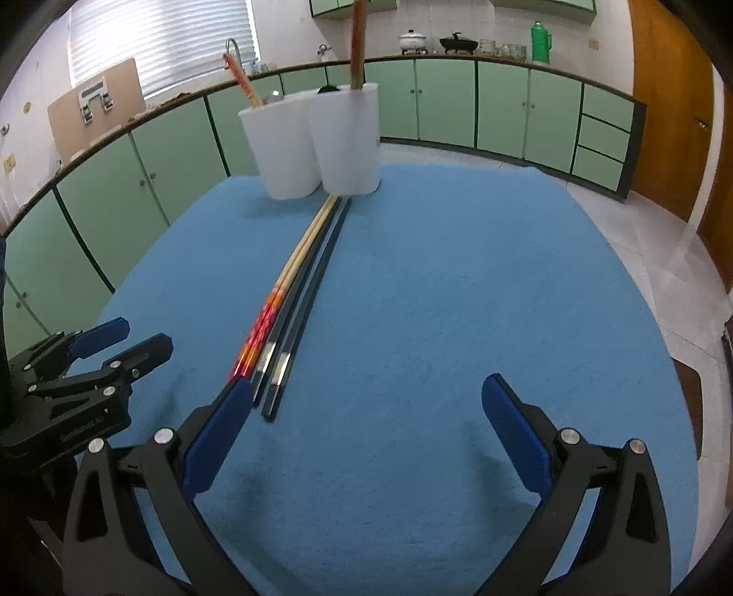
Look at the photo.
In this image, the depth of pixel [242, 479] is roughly 11.4 cm.
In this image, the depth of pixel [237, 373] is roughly 15.6 cm.
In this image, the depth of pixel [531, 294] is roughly 17.9 cm.
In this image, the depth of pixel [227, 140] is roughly 118.8 cm.
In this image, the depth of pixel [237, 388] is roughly 9.7 cm.
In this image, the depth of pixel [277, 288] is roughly 20.3 cm.
